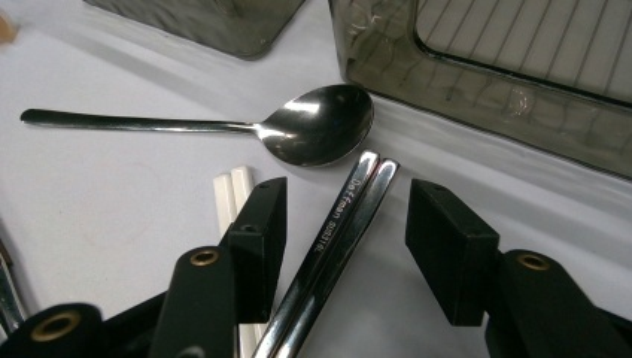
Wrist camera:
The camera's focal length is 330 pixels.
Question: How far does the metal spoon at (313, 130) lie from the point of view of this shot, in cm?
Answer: ~12 centimeters

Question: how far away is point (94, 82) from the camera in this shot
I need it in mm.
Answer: ~176 millimeters

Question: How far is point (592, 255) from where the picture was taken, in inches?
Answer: ~4 inches

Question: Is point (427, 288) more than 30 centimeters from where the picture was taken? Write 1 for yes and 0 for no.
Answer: 0

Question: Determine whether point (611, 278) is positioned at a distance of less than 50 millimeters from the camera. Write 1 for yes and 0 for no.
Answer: 0

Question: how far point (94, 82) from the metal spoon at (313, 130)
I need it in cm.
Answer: ~14 centimeters

